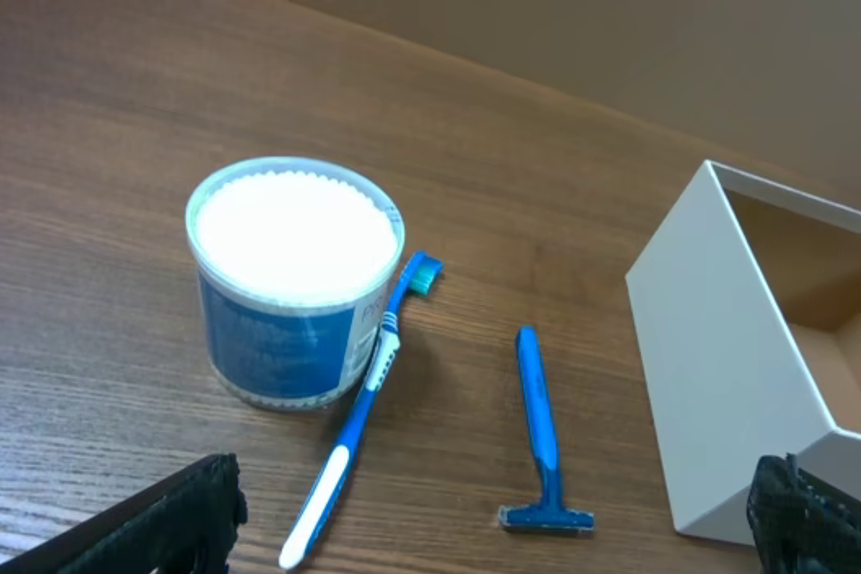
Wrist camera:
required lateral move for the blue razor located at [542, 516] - Right.
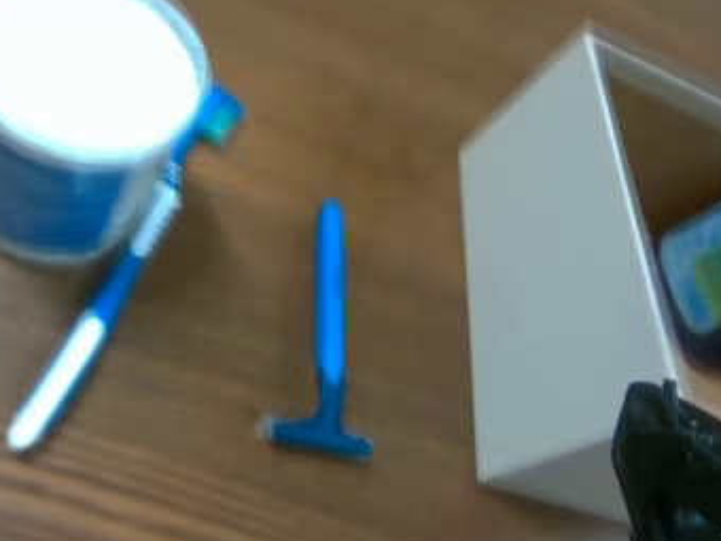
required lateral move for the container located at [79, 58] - Left.
